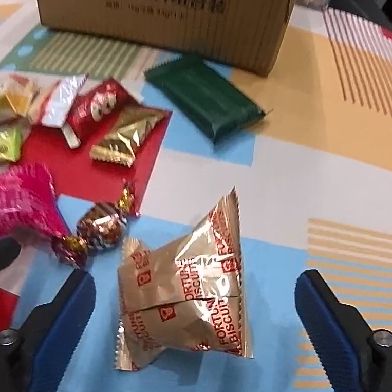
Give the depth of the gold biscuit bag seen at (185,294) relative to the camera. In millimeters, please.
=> 112 millimeters
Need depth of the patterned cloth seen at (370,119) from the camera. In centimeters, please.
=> 24.8 centimeters
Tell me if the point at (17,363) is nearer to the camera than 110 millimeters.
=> Yes
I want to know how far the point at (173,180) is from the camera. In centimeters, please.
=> 19.3 centimeters
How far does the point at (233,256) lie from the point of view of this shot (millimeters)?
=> 117 millimeters
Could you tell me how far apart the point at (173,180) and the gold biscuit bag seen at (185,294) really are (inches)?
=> 3.7 inches
